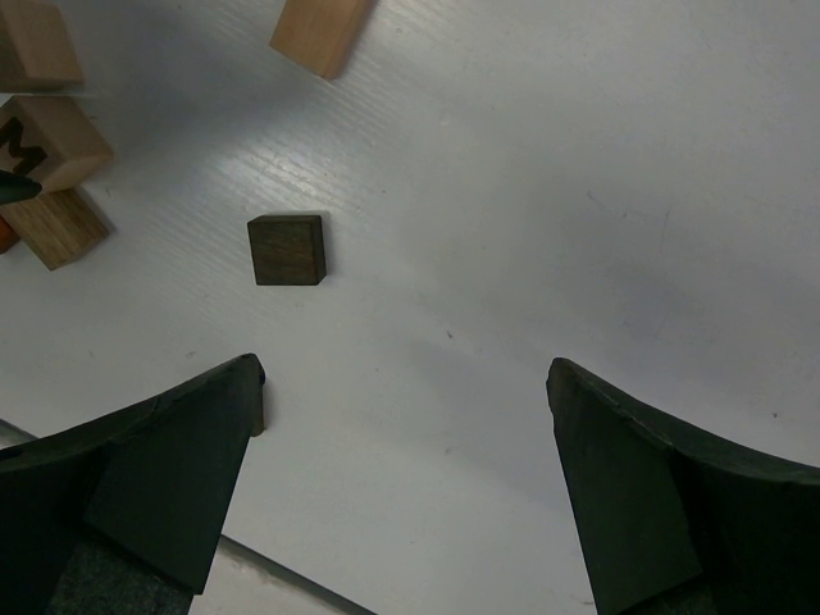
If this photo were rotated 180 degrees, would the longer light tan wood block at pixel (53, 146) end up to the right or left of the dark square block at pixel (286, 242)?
Right

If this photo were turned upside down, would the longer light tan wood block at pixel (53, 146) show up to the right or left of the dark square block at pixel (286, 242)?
Right

